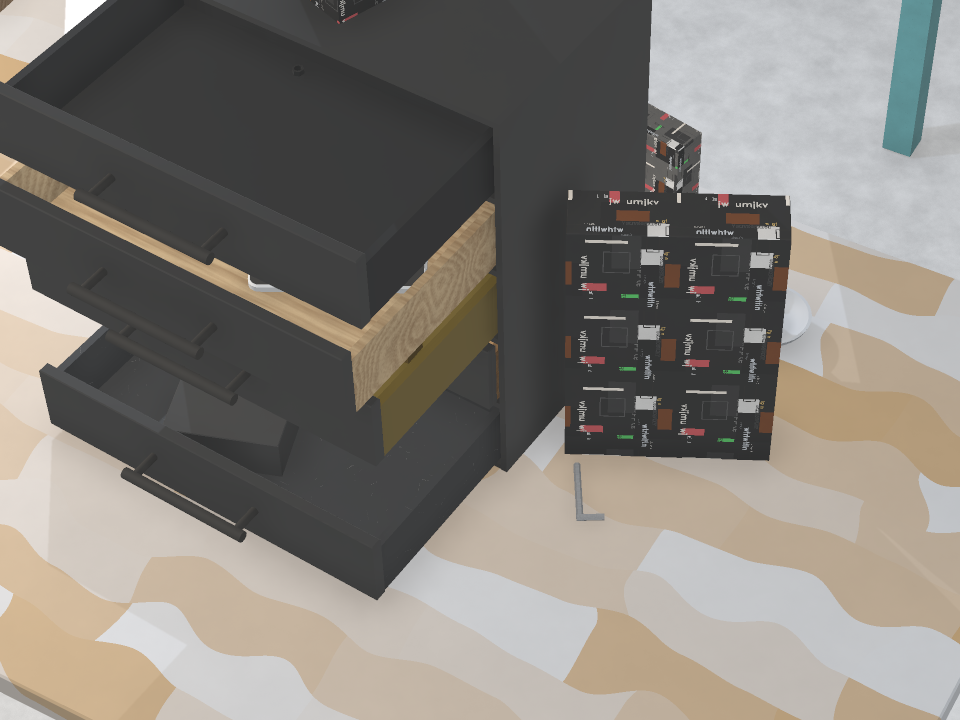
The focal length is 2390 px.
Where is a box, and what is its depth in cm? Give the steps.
Position in the image: (674, 322)
Edge pixels: (565, 322), (782, 328)
Size in the image = √((782 − 565)² + (328 − 322)²) = 217 px
Actual size ≈ 18.9 cm
Distance = focal length × actual size / size in the image = 2390 × 18.9 / 217 = 208.2 cm
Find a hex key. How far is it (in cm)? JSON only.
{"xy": [579, 498], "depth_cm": 217.0}
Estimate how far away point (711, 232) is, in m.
2.002
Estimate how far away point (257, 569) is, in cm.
213.0
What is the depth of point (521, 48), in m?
1.953
